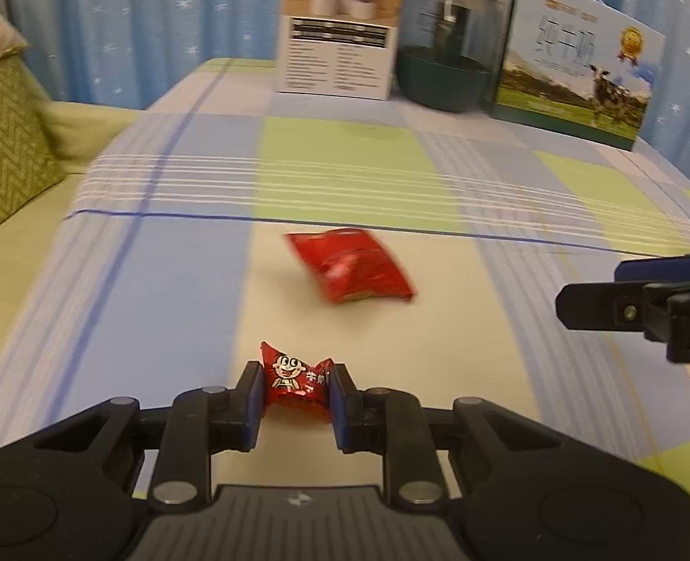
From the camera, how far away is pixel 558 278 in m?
0.26

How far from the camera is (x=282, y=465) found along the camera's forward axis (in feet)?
0.50

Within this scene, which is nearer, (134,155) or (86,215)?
(86,215)

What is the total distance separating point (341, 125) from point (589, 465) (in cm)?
37.7

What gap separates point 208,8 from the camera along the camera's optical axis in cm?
72.4

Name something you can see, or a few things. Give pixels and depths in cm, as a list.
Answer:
- milk carton box (580, 61): 44.1 cm
- brown-and-white box (341, 21): 40.4 cm
- dark green appliance (450, 49): 45.2 cm
- larger red snack packet (349, 266): 19.6 cm
- checked tablecloth (355, 162): 33.6 cm

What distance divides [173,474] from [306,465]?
0.10 metres

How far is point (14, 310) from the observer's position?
0.56 m

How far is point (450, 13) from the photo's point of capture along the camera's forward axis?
0.42 m

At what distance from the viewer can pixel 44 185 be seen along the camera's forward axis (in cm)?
79.1

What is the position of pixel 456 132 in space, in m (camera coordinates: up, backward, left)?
(0.158, -0.425, -0.123)

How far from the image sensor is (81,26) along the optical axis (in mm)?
766

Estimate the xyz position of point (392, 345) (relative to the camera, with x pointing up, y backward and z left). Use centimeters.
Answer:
(-3.1, -20.4, -2.3)

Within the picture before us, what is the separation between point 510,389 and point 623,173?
1.390 feet

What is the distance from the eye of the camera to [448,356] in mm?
204

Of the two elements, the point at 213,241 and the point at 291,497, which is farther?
the point at 213,241

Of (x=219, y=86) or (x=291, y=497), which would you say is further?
(x=219, y=86)

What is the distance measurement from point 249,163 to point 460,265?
0.18 m
